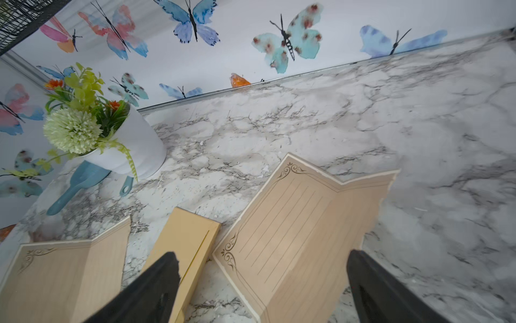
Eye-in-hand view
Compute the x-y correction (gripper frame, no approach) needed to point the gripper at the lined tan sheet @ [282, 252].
Right by 2.7 cm and down by 10.9 cm.

